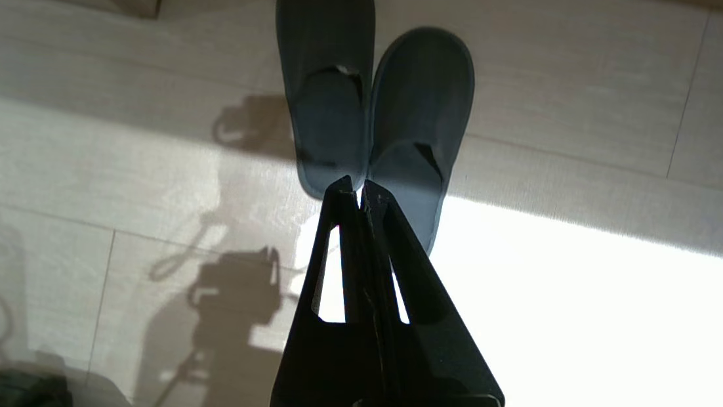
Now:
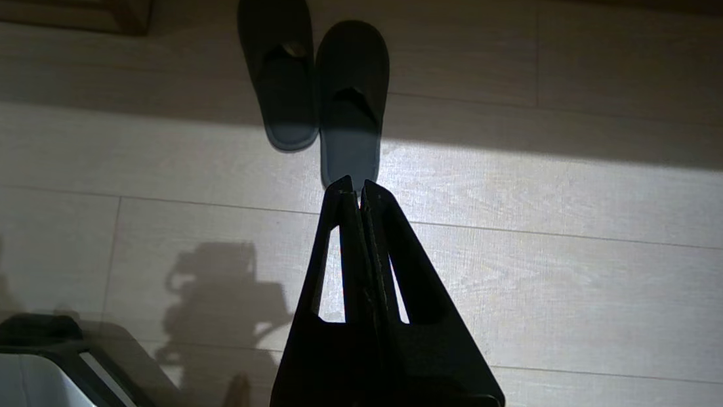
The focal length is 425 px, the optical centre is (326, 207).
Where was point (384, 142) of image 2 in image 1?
[447, 199]
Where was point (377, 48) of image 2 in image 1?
[462, 75]
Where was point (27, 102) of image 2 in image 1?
[5, 95]
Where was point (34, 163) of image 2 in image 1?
[14, 175]
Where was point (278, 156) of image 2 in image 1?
[309, 203]
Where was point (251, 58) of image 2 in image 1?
[289, 66]
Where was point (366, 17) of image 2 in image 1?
[453, 19]
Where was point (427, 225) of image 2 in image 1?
[485, 314]
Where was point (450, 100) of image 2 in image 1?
[547, 153]
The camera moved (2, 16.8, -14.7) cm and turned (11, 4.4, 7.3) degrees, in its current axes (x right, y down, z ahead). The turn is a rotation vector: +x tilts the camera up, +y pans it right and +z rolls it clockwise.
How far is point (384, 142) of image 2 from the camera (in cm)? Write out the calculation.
In image 1: (447, 199)
Lens distortion: small
Corrected for the turn = (447, 199) rotated by (-11, -4.4, -7.3) degrees = (417, 267)
Shift in y = 267 - 142 = 125 px
Pixels from centre = 267 - 207 = 60 px
Depth = (focal length × move down - pixels from centre × move ahead) / shift = (425 × 16.8 - 60 × (-14.7)) / 125 = (7140 - (-882)) / 125 = 8022 / 125 = 64.2 cm
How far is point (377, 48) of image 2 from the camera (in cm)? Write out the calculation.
In image 1: (462, 75)
Lens distortion: small
Corrected for the turn = (462, 75) rotated by (-11, -4.4, -7.3) degrees = (410, 149)
Shift in y = 149 - 48 = 101 px
Pixels from centre = 149 - 207 = -58 px
Depth = (focal length × move down - pixels from centre × move ahead) / shift = (425 × 16.8 - (-58) × (-14.7)) / 101 = (7140 - 852.6) / 101 = 6287.4 / 101 = 62.3 cm
